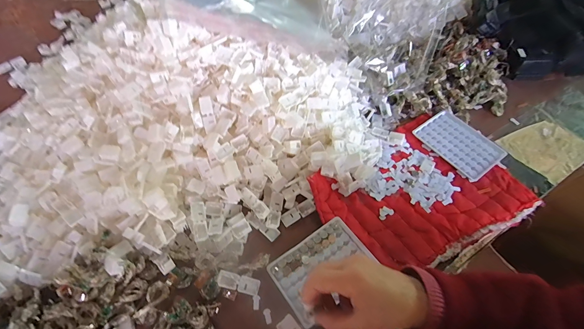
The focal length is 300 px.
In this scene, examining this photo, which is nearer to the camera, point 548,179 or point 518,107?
point 548,179

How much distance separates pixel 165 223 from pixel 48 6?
2.607 feet

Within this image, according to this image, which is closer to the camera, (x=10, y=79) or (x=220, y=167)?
(x=220, y=167)

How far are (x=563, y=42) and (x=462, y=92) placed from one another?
241 millimetres

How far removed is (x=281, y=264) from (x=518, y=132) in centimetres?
49.3

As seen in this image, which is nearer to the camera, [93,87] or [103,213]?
[103,213]

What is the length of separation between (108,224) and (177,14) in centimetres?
31.7

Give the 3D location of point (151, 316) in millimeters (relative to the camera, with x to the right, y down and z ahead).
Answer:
(-179, 193, 378)

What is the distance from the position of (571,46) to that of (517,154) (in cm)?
29.6

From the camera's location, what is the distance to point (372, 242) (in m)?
0.433

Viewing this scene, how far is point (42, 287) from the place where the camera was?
0.381 m

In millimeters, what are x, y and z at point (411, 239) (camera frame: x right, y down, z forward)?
(173, 109, 438)

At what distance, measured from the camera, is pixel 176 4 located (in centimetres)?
45.7

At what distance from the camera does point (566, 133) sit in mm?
558

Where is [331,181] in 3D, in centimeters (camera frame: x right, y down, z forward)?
(6.4, 2.7, 48.4)

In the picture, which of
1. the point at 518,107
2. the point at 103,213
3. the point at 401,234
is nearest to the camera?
the point at 103,213

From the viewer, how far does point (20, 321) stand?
35.1cm

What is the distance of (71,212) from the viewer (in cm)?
39.9

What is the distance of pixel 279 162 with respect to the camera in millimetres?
472

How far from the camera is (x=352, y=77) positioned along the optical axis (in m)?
0.549

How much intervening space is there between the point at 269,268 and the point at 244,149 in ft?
0.587

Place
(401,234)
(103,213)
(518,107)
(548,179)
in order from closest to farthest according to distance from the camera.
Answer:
(103,213) → (401,234) → (548,179) → (518,107)

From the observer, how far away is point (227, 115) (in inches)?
18.35
